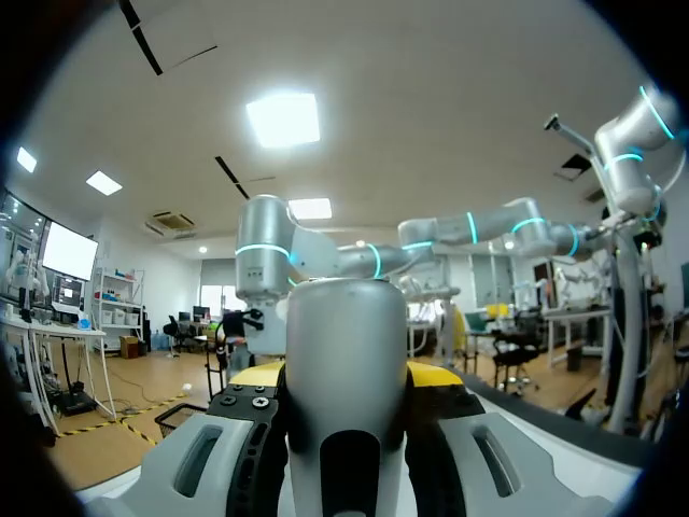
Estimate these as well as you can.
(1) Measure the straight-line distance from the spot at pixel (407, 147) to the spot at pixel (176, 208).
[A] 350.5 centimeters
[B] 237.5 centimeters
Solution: A
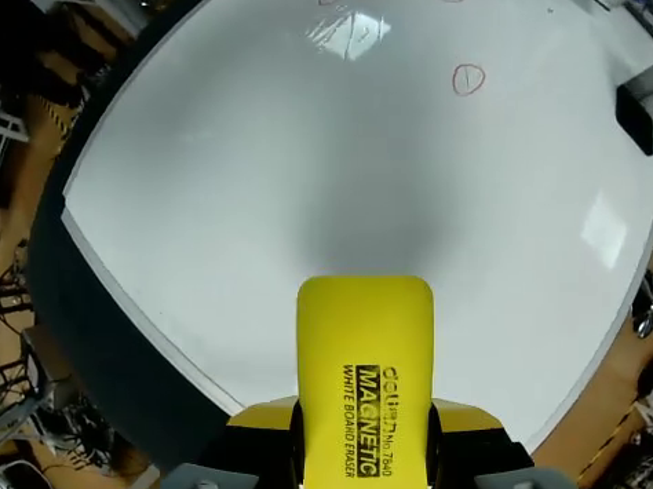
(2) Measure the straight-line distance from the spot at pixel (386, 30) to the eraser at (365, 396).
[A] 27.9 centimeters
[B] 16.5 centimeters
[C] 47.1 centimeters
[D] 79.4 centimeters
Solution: A
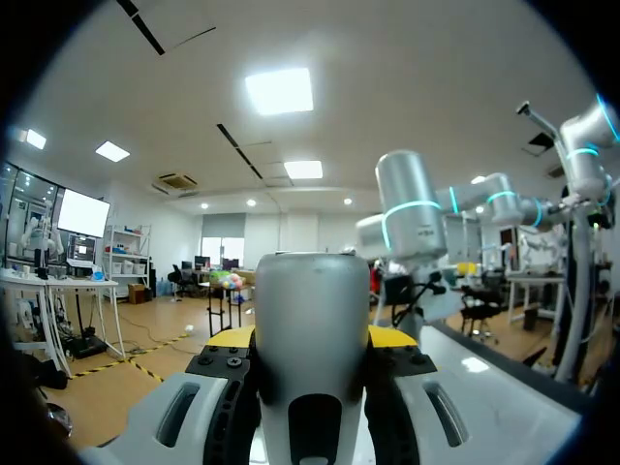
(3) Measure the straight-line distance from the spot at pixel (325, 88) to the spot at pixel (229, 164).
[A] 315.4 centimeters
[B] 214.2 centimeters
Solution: B
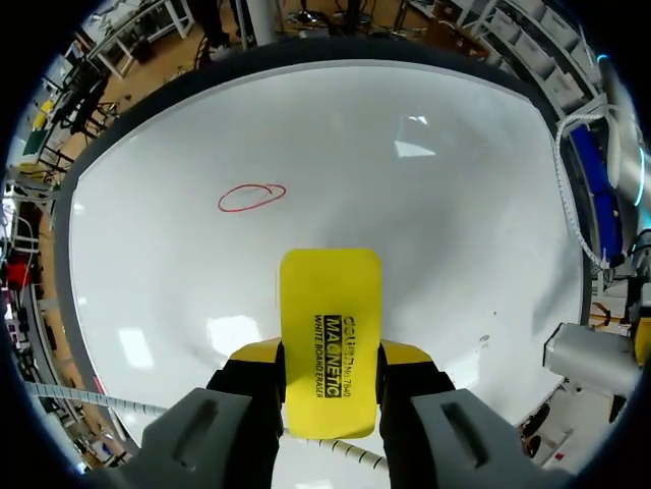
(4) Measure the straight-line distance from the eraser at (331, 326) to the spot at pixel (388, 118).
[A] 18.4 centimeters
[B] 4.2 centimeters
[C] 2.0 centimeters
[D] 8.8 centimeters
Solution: A
